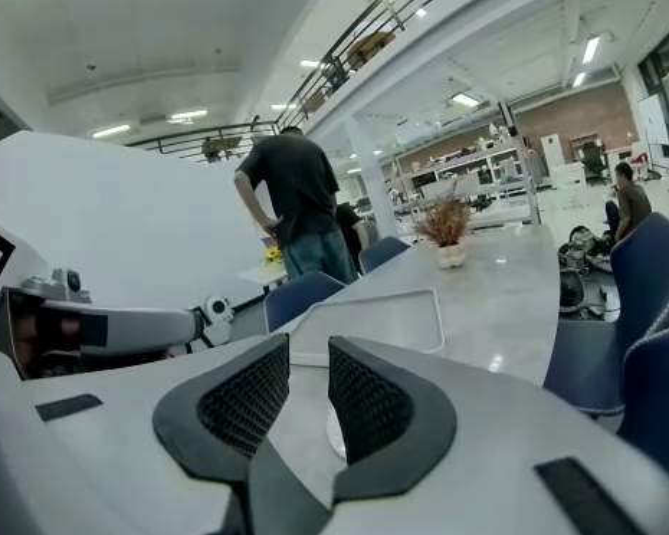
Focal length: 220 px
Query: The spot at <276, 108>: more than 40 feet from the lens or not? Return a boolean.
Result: False
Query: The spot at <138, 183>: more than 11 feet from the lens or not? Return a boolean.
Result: False
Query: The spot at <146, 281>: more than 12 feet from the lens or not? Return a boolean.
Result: False
